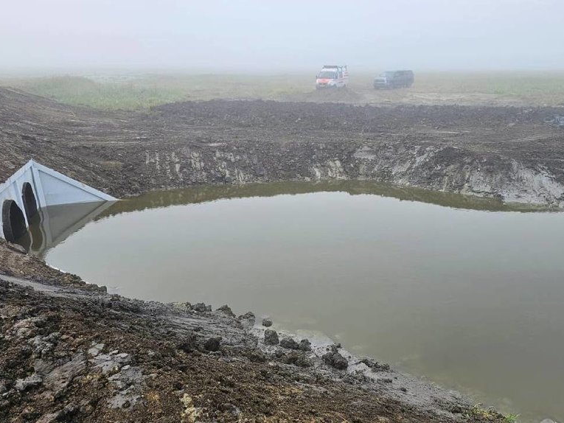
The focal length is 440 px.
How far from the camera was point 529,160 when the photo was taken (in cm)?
1618

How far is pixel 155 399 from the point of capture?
4.09 meters

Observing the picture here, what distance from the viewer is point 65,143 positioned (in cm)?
1858

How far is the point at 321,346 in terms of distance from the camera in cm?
765

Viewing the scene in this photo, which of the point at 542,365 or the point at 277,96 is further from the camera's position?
the point at 277,96

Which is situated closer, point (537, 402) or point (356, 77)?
point (537, 402)

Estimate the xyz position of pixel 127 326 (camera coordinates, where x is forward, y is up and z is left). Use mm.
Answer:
(6031, -1559, 2084)

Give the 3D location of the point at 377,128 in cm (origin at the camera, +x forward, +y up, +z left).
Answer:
(2283, 440, -505)

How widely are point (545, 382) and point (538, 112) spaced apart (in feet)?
80.7

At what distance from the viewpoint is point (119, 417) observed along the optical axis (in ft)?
12.8

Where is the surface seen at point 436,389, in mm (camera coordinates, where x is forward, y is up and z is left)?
(6580, -2740, -2386)

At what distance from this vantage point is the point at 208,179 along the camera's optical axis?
17961 millimetres

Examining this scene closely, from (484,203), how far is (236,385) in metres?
13.2

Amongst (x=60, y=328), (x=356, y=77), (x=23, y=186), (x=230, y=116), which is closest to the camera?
(x=60, y=328)

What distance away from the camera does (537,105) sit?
3204cm

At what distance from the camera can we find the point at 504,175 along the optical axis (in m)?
15.9

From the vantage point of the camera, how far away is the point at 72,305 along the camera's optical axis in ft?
21.5

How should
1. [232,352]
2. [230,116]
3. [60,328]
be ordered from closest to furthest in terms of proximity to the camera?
[60,328]
[232,352]
[230,116]

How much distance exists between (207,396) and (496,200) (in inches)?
556

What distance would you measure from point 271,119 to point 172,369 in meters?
21.7

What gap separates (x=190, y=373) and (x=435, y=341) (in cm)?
489

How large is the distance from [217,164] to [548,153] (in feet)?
44.2

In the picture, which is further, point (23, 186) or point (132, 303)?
point (23, 186)
